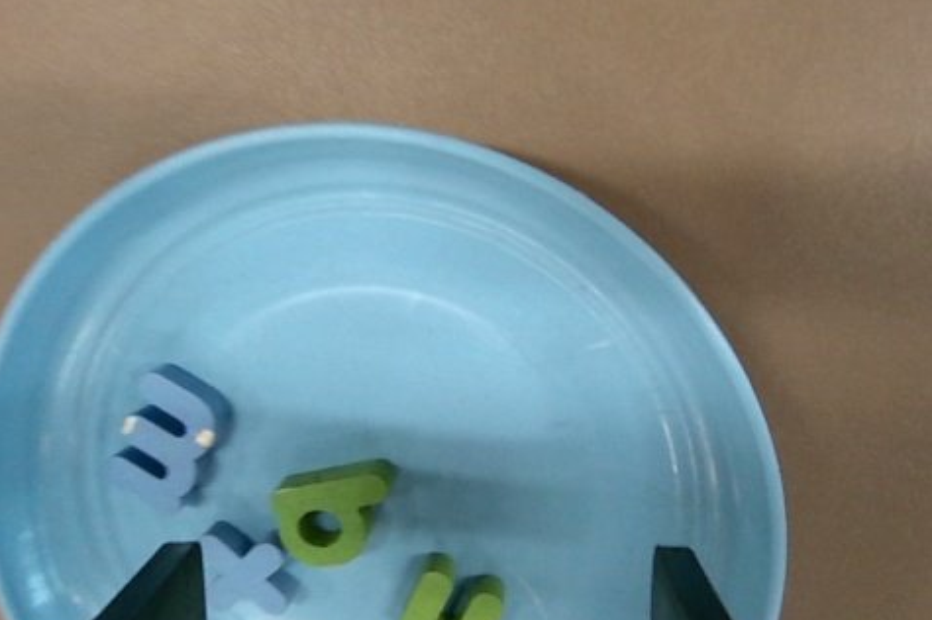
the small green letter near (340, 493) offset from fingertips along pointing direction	3 cm
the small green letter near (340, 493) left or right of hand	left
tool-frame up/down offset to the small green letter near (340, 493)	up: 1 cm
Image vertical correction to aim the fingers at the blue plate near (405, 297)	up
